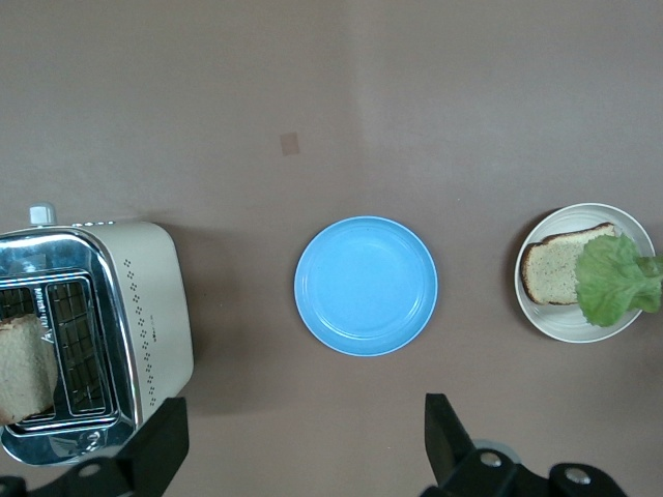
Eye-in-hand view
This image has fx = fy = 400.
Swiping the toaster away from the gripper: right or left, from the camera's view?
Answer: Left.
Gripper's trailing side when heading for the toaster, camera view: right or left?
Answer: Right.
